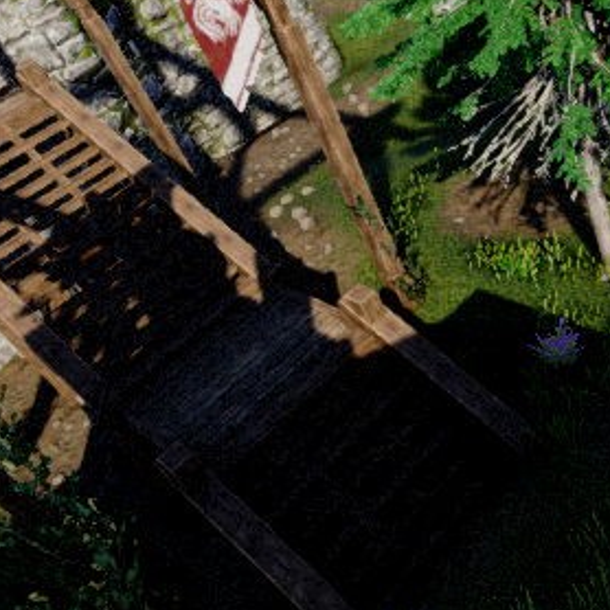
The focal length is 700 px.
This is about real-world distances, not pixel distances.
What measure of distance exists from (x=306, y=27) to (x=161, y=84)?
4872mm

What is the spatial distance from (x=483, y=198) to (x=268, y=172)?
651 centimetres

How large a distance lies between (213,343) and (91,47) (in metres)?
9.83

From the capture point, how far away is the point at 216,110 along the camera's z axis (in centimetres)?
2163

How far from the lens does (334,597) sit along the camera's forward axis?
7564 mm

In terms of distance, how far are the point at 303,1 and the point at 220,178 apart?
7.02m

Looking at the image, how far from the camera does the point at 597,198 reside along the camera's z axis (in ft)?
32.9

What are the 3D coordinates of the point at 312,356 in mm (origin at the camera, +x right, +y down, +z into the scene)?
(170, 712, 9673)

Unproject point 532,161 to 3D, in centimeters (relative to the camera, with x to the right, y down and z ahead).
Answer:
(475, -299, 1408)

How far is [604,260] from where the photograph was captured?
35.0ft

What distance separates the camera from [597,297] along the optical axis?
10296mm

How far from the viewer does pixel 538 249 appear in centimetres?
1087

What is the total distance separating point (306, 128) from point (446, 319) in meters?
10.4

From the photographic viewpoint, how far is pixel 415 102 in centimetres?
1963

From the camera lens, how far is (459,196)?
14.0m

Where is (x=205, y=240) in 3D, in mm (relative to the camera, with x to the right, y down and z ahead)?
(-1511, -1036, 12150)

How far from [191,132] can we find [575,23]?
14.4 meters

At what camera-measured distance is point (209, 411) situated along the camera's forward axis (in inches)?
382
